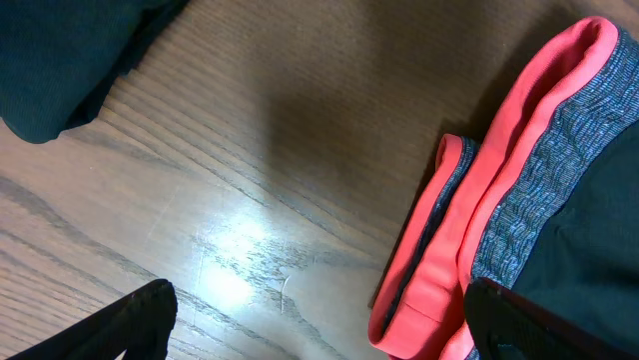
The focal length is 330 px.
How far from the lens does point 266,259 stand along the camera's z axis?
0.196 metres

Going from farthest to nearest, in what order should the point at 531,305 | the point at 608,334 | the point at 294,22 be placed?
the point at 608,334 → the point at 294,22 → the point at 531,305

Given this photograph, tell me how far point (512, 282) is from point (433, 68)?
0.130 meters

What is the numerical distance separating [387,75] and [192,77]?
11.1 centimetres

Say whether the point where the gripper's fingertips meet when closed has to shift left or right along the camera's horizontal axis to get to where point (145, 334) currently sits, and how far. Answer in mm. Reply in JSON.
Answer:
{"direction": "left", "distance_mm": 43}

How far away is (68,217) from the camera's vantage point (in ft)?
0.618

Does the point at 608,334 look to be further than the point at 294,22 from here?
Yes

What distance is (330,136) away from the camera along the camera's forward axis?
0.621 ft

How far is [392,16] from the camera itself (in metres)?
0.183

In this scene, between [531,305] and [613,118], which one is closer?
[531,305]

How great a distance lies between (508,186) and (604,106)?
58 millimetres

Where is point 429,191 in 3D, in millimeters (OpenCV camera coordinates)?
(60, 6, 182)

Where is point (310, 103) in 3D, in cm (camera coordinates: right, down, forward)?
(-0.7, -4.4, 18.6)

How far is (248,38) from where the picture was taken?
7.12 inches

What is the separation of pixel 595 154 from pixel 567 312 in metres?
0.101

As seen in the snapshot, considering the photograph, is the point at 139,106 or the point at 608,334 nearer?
the point at 139,106

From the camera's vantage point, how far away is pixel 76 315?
0.641ft

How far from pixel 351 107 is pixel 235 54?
2.85 inches

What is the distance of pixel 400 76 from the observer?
18.7cm

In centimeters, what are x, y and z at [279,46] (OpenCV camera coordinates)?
(-2.4, -7.5, 18.2)

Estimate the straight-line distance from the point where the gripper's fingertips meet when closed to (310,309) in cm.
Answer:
11.6

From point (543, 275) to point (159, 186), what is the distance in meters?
0.230

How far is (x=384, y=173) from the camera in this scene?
0.193 m

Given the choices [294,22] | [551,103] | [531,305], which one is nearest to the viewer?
[531,305]

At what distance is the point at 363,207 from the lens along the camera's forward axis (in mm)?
195

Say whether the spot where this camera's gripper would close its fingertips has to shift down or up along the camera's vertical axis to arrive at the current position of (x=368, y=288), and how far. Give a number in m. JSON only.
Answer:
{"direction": "down", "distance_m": 0.033}

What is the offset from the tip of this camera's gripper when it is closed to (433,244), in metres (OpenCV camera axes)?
(0.061, 0.001, 0.079)
